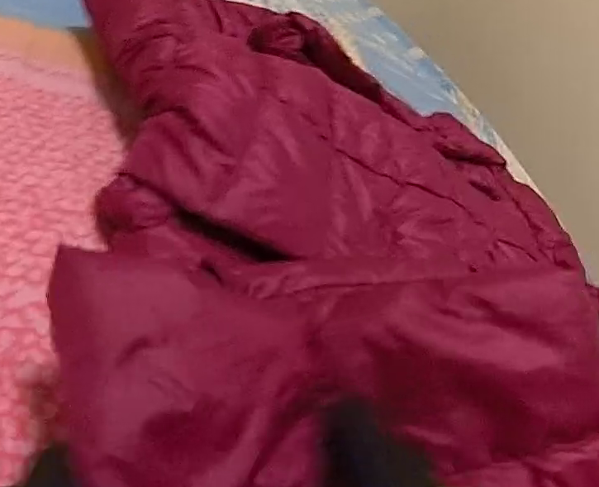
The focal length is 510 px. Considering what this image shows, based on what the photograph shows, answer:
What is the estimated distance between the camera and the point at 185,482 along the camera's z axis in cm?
10.0

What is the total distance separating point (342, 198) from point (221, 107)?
0.07 meters

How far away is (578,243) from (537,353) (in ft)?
4.63

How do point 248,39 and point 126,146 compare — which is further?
point 248,39

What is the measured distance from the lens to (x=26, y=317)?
0.12m

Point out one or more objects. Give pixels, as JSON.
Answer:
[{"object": "magenta puffer jacket", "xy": [323, 289]}]

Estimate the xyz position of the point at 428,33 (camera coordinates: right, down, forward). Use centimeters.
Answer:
(54.2, -84.7, 190.2)

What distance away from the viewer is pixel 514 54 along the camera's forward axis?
1574mm

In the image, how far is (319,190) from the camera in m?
0.21

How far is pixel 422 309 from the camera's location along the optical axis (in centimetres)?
13.2

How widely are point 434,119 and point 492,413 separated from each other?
36.3 cm

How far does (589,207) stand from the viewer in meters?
1.31

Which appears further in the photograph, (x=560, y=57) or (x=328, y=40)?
(x=560, y=57)

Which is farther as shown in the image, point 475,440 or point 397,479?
point 475,440

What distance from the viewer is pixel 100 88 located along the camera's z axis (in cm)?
22.6

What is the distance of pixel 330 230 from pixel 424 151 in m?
0.13

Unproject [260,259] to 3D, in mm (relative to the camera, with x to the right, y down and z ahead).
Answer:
(-13, 5, 174)

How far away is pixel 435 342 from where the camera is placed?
0.13m
